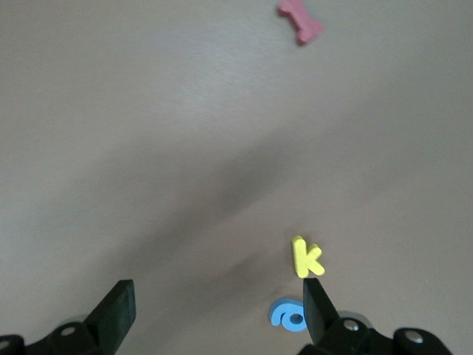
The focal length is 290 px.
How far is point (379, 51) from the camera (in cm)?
20.6
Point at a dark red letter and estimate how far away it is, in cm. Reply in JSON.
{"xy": [301, 21], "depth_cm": 18.9}
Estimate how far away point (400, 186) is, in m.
0.228
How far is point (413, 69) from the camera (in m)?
0.211
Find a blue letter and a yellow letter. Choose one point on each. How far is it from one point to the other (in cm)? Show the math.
Blue letter: at (289, 315), depth ≈ 23.3 cm
Yellow letter: at (307, 257), depth ≈ 22.5 cm
Difference across the image ≈ 5.1 cm
Depth difference = 23.3 − 22.5 = 0.8 cm
Straight-line distance = √(difference across the image² + depth difference²) = √(5.1² + 0.8²) = 5.2 cm
